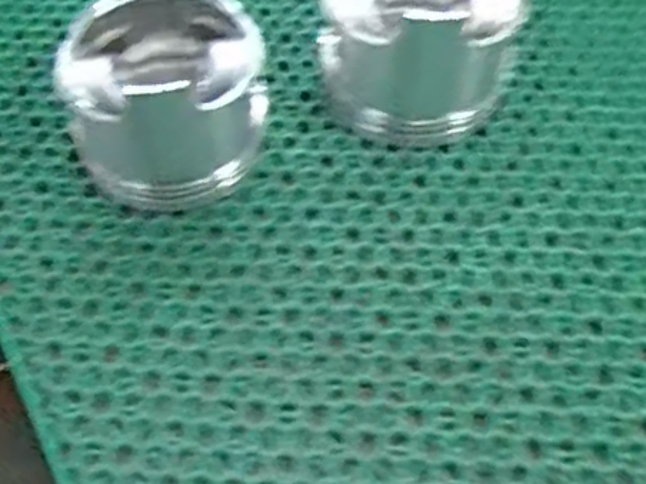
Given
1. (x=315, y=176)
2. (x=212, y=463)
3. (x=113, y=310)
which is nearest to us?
(x=212, y=463)

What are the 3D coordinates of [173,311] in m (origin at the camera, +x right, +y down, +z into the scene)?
(-0.063, 0.030, 0.336)

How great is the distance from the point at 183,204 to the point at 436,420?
0.472ft

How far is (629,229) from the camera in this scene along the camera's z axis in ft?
1.191

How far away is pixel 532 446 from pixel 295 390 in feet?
0.294

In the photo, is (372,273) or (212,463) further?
(372,273)

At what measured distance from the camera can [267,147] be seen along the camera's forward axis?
1.261 feet

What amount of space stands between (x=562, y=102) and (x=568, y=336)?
12.9cm

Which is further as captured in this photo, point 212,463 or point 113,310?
point 113,310

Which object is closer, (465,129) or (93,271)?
(93,271)

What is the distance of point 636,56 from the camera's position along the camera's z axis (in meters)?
0.423

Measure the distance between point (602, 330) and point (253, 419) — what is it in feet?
0.469

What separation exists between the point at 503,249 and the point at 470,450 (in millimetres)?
91

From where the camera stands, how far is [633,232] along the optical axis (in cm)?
36.2

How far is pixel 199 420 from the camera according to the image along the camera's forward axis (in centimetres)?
30.9

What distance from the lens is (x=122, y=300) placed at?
0.337 meters

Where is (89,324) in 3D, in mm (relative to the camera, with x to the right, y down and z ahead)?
(-98, 35, 330)

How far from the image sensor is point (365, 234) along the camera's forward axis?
35.7cm

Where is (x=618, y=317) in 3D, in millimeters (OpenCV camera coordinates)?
(117, 30, 338)

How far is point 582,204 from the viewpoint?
0.369 meters

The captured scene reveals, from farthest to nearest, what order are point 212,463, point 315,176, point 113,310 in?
1. point 315,176
2. point 113,310
3. point 212,463

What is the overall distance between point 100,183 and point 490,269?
180 millimetres

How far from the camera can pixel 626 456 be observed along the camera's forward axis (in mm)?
307
